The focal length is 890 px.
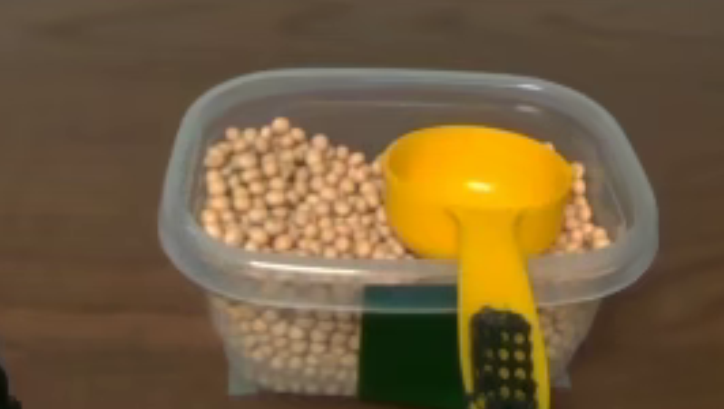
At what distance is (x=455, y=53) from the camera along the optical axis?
1.688 ft

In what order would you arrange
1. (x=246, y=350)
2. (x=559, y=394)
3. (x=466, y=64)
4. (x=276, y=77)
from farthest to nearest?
1. (x=466, y=64)
2. (x=276, y=77)
3. (x=559, y=394)
4. (x=246, y=350)

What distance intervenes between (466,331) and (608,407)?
0.109m

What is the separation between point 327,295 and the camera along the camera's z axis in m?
0.262

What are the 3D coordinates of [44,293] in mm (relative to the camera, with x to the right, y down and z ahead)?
(-121, 33, 356)

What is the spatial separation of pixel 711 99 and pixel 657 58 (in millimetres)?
51

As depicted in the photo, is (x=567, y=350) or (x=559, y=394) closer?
(x=567, y=350)

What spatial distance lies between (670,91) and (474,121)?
0.190 metres

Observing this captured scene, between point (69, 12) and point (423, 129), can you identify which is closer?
point (423, 129)

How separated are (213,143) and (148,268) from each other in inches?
2.91

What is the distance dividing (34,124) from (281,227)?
20.3 cm

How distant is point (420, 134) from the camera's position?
1.067ft

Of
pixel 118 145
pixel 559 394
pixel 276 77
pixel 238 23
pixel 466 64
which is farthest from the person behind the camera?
pixel 238 23

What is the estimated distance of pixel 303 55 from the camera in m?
0.506

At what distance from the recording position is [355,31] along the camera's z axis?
53.3cm

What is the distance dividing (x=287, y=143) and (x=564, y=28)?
0.900ft

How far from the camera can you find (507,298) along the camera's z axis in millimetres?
241

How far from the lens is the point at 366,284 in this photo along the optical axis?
260 millimetres

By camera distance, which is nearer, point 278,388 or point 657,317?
point 278,388

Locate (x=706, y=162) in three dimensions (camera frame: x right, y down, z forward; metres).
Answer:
(0.171, -0.021, 0.426)

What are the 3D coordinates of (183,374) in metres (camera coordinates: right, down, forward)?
(-0.062, 0.059, 0.325)

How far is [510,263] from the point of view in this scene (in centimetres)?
25.4

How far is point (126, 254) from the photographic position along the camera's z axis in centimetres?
37.3
